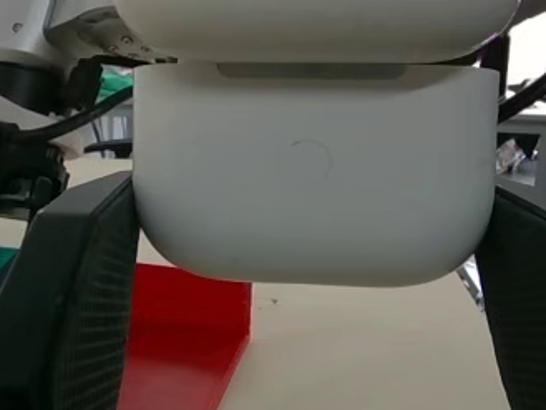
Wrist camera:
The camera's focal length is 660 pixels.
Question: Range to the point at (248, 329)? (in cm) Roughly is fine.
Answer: 34 cm

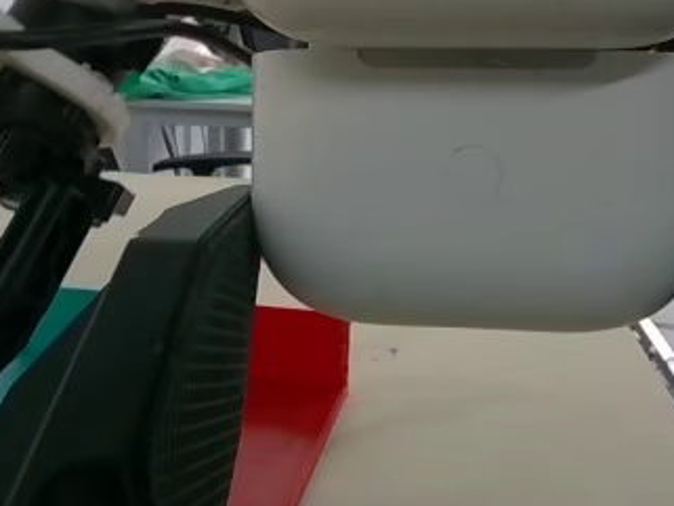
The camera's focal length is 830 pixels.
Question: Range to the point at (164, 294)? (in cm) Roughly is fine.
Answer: 7 cm

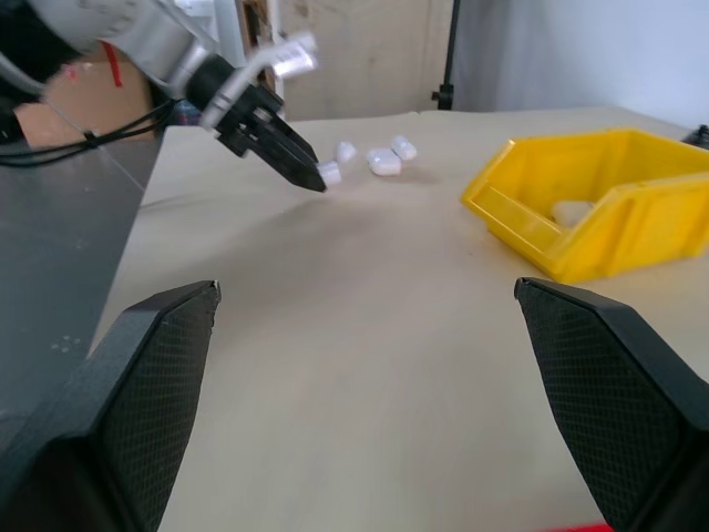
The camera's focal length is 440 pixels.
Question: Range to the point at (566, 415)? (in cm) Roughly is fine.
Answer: 8 cm

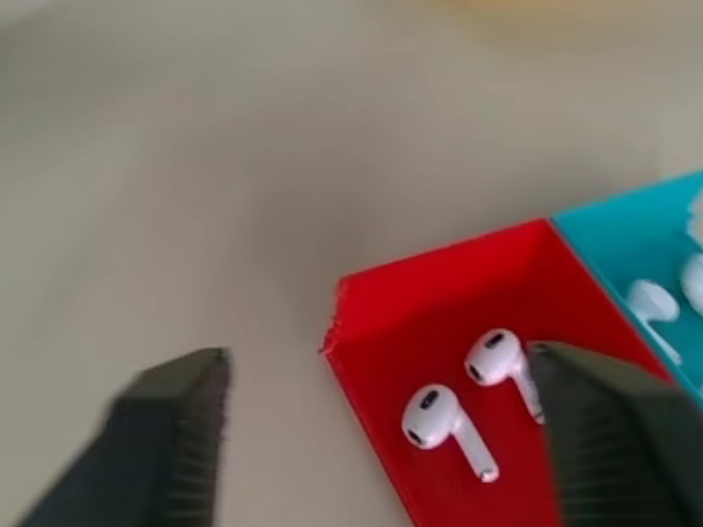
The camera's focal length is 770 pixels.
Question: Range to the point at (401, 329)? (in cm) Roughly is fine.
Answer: 24 cm

